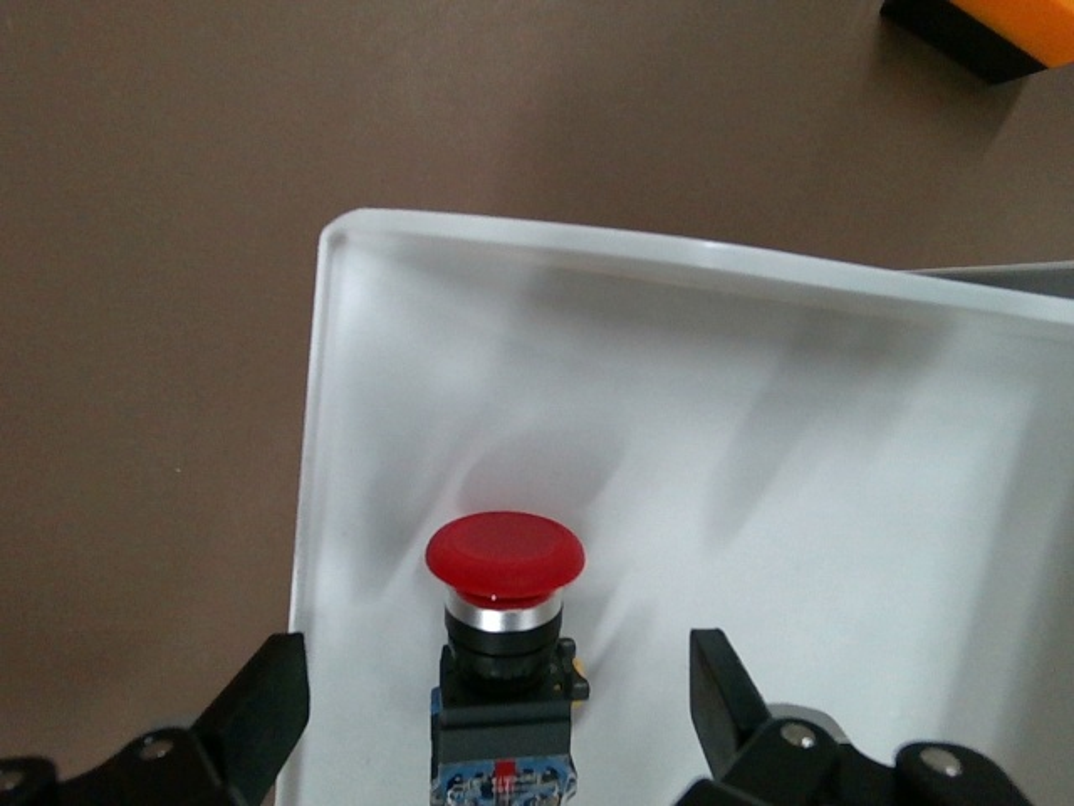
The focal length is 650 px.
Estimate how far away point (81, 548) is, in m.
0.30
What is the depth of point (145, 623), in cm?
31.6
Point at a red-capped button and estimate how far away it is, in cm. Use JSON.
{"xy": [502, 560], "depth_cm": 16.2}
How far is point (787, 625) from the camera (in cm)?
20.0
